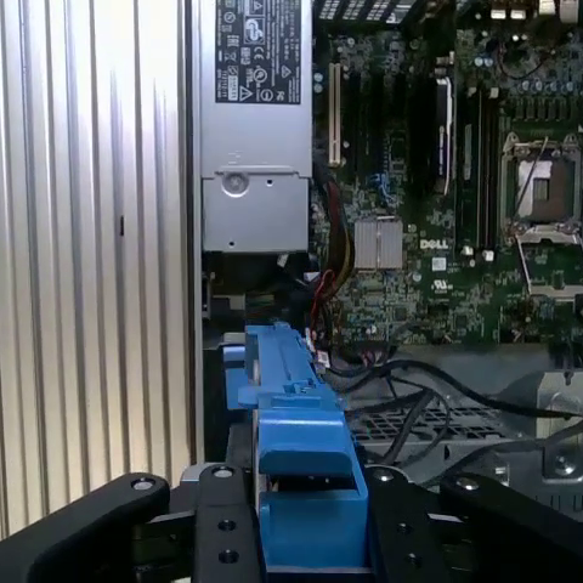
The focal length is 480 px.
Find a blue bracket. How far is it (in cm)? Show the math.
Location: (311, 528)
Edges: (257, 458), (350, 436)
Size in pixels = sqrt((350 - 257)^2 + (458 - 436)^2) = 96 px
True size: about 2.2 cm
Depth = focal length * true size / size in pixels = 480 * 2.2 / 96 = 11.0 cm
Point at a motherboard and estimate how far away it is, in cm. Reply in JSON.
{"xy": [475, 128], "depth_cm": 43.7}
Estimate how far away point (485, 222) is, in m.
0.444
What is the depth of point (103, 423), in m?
0.477
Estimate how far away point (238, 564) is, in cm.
8.0
